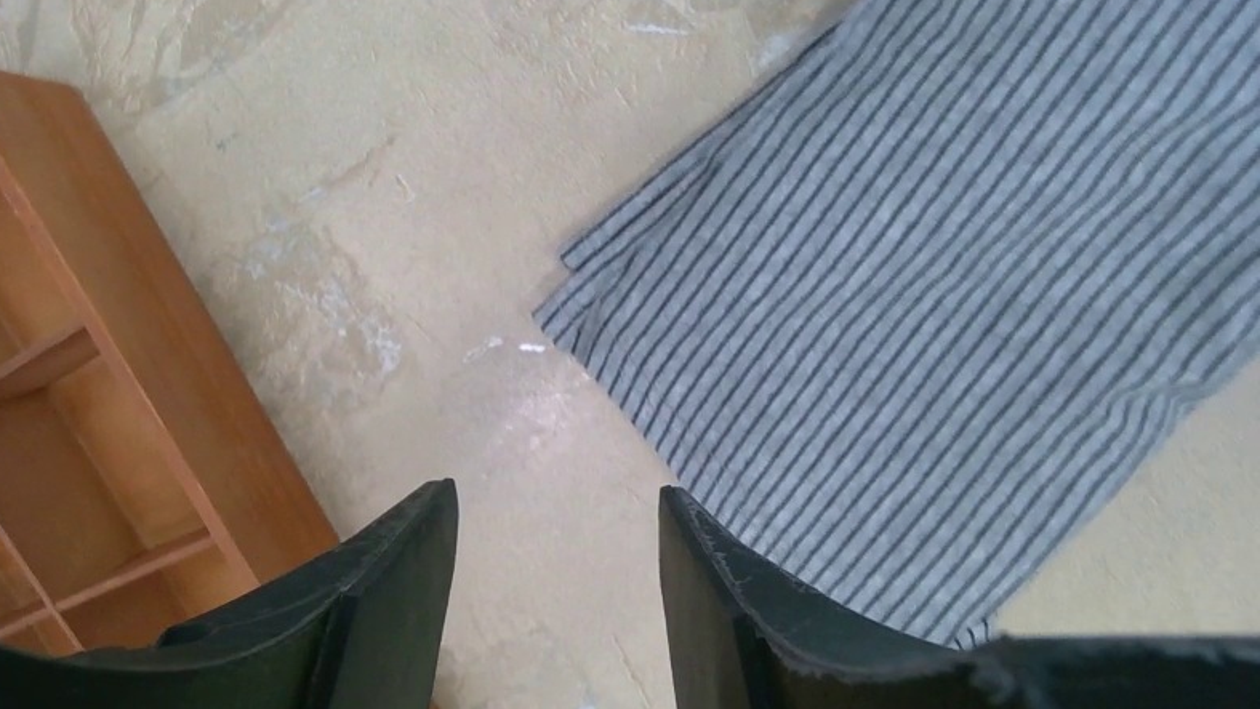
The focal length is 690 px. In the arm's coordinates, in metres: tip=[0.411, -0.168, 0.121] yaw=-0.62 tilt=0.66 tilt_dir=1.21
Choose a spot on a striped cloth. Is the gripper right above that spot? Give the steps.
Striped cloth: pixel (908, 308)
Where the gripper would land: (626, 391)
Error right in the picture ≈ 0.093 m
Error up in the picture ≈ 0.033 m
Picture right, in the arm's axes = (cos(yaw), sin(yaw)) = (cos(-0.62), sin(-0.62)) = (0.814, -0.581)
Picture up, in the arm's axes = (-sin(yaw), cos(yaw)) = (0.581, 0.814)
Move = error right × picture right + error up × picture up = 0.093 × (0.814, -0.581) + 0.033 × (0.581, 0.814) = (0.095, -0.027) m
New position = tip + move = (0.411, -0.168) + (0.095, -0.027) = (0.506, -0.195) m
Length of the move = √(0.095² + (-0.027)²) = 0.099 m
Lined up (within 0.02 m)? 0.099 ≥ 0.02, so no
